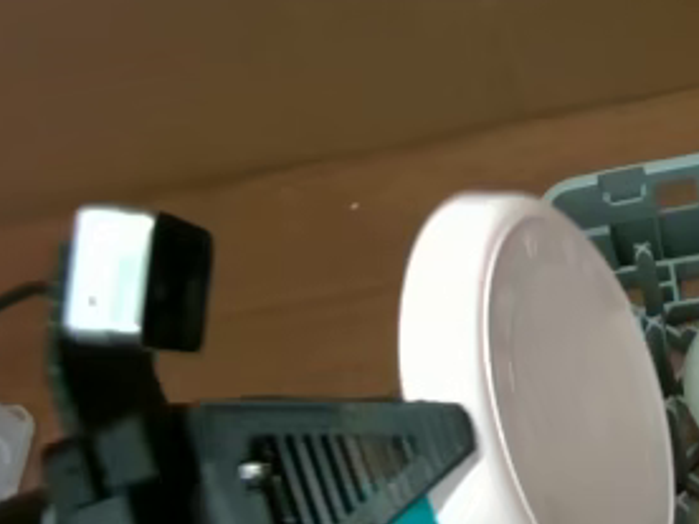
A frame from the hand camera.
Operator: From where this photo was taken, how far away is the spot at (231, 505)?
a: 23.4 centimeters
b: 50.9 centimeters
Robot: a
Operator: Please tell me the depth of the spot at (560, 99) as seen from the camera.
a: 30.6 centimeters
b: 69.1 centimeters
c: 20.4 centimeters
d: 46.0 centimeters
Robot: b
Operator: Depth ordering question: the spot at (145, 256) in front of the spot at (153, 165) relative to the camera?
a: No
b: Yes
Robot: b
